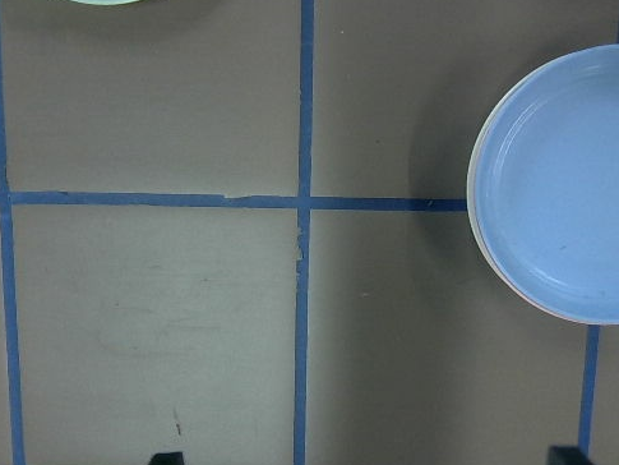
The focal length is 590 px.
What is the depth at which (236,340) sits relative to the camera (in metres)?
0.491

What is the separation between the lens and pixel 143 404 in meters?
0.501

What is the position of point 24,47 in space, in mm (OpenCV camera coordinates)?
(-222, -144, 468)

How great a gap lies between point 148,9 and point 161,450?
1.185ft

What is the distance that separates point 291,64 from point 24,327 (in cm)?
30.9

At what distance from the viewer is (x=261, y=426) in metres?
0.500

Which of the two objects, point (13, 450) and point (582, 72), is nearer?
point (582, 72)

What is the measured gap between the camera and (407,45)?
0.460 meters

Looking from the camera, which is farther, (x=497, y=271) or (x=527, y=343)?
(x=527, y=343)

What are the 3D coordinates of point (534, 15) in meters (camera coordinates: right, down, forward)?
(0.172, -0.165, 0.455)

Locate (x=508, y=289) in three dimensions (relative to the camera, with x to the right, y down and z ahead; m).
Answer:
(0.163, 0.047, 0.482)

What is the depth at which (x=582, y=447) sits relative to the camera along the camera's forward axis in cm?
49.6

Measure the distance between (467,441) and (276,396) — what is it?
0.167m

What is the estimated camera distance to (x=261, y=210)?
0.476 meters

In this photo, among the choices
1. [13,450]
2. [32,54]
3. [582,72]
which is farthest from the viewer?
[13,450]

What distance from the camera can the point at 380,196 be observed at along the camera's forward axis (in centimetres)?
47.4

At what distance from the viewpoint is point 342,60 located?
462 mm

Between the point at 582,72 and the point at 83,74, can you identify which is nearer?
the point at 582,72

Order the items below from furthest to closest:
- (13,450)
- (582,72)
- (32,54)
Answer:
(13,450) > (32,54) > (582,72)

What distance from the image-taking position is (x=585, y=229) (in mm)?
466

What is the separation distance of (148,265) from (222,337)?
0.085 metres

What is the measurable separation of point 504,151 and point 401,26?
12.5 cm

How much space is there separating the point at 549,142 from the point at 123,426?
0.420 m
